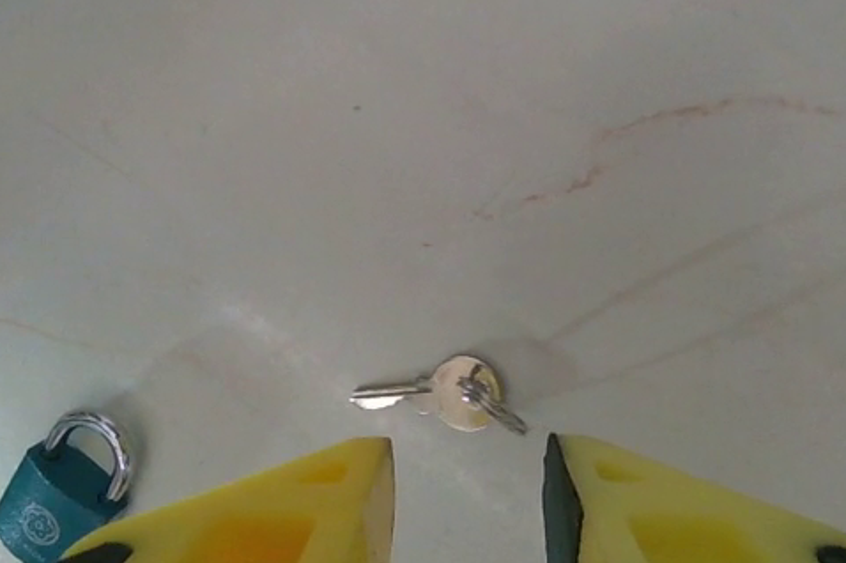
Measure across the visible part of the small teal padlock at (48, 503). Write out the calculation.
Actual span ≈ 3.6 cm
Opposite edges: (5, 545), (122, 434)
Span in pixels = √((122 − 5)² + (545 − 434)²) = 161 px
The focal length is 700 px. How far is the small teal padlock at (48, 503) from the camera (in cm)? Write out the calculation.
Depth = focal length × actual span / span in pixels = 700 × 3.6 / 161 = 15.7 cm
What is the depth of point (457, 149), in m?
0.12
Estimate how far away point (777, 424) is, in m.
0.12
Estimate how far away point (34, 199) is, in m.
0.15
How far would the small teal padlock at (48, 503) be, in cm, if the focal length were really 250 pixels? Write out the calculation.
Depth = focal length × actual span / span in pixels = 250 × 3.6 / 161 = 5.6 cm
